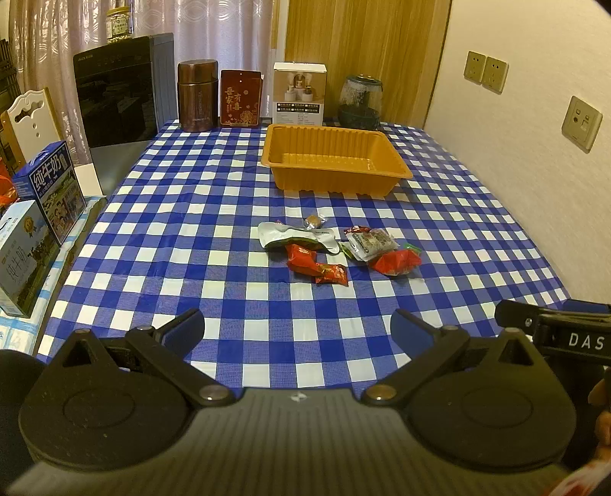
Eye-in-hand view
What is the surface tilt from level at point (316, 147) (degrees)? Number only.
75
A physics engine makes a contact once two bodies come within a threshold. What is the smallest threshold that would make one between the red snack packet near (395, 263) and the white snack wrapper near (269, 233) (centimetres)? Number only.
4.8
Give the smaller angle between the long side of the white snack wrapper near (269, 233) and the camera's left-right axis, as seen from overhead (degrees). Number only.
9
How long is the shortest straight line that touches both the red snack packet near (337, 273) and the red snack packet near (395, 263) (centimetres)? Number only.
3.9
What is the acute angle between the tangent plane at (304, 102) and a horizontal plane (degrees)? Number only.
86
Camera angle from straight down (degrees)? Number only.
46
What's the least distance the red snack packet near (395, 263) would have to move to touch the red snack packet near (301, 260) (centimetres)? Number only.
7.6
